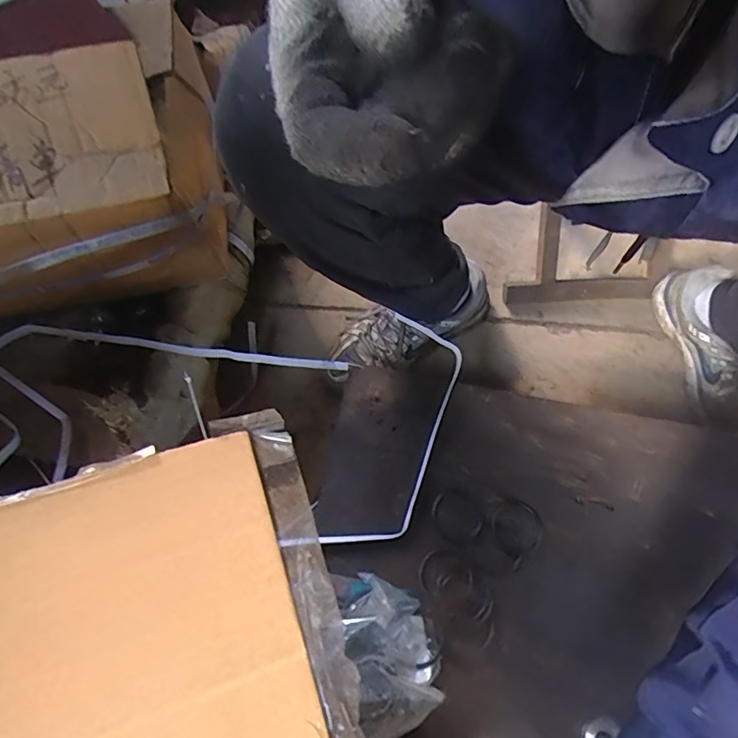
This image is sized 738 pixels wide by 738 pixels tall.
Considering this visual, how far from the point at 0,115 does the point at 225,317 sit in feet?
1.018

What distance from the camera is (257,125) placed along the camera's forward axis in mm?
274

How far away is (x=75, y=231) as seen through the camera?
19.56 inches

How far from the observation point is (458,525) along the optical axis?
50.9cm

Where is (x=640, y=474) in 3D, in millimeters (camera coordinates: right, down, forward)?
(291, 113, 530)

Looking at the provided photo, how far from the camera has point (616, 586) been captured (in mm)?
492

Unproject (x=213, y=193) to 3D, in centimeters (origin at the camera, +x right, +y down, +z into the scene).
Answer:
(-18.6, -21.0, 59.3)

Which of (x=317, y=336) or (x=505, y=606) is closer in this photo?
(x=505, y=606)

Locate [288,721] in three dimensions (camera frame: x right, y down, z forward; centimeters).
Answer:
(-3.6, 15.6, 21.8)

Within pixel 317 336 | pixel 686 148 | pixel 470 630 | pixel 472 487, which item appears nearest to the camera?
pixel 686 148

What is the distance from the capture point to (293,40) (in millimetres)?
177

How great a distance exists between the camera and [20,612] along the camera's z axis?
230mm

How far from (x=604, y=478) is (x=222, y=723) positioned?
0.447m

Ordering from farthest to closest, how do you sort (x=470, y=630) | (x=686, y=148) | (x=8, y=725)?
(x=470, y=630) → (x=8, y=725) → (x=686, y=148)

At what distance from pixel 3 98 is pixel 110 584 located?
0.504m

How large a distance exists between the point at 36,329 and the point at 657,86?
686mm

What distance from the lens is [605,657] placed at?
0.461 m

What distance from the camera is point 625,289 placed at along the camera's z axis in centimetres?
73.7

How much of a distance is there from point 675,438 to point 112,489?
0.543 metres

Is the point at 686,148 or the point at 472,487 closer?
the point at 686,148

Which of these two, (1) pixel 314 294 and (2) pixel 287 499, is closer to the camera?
(2) pixel 287 499

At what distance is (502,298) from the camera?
2.496 feet

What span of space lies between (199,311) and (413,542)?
0.396 meters
